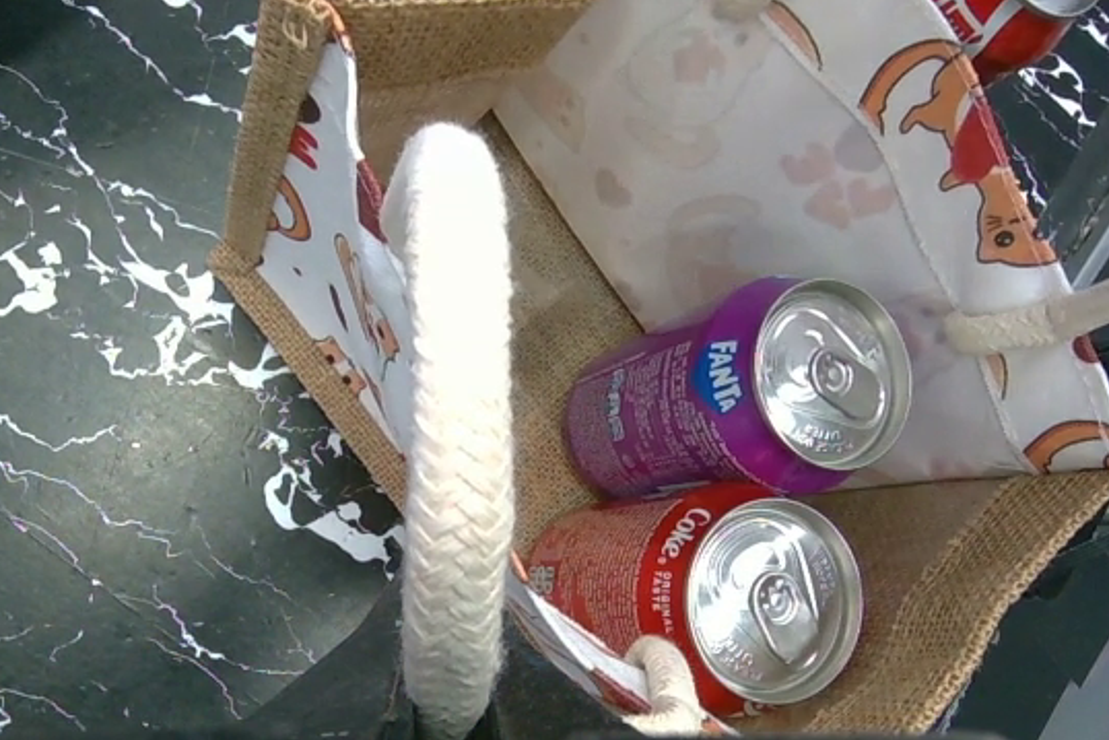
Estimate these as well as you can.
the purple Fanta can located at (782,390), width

It measures about 5.4cm.

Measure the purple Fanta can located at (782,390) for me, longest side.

I'd guess 11.6cm.

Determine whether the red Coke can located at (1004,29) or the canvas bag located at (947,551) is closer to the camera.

The canvas bag is in front.

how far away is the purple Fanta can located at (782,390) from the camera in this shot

I'd say 21.7cm.

